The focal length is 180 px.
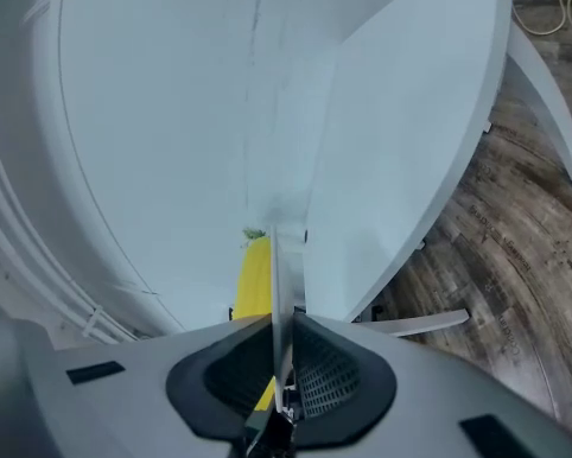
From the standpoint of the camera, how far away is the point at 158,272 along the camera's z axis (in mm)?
1394

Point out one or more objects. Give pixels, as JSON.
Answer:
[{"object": "plate", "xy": [274, 268]}, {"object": "corn", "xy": [253, 280]}]

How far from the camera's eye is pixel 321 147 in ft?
2.310

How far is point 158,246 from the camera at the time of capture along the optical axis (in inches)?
46.02

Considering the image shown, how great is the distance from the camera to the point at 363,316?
1347mm

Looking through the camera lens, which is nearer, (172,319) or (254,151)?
(254,151)

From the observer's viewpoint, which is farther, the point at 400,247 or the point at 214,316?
the point at 214,316

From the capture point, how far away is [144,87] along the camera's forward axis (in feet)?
1.728

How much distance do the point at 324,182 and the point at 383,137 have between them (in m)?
0.363

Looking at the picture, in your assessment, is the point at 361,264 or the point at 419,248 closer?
the point at 361,264

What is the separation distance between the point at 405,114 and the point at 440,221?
1.001 metres

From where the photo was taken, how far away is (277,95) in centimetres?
58.2

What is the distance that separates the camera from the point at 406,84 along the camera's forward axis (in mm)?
176

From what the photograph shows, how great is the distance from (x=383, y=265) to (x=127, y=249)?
178.6 cm

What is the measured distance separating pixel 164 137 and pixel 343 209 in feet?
2.759

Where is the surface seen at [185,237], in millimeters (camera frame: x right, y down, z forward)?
(-660, 60, 1092)

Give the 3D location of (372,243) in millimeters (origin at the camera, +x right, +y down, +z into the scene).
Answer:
(139, 24, 272)

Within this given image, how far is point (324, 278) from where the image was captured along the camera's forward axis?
512 millimetres
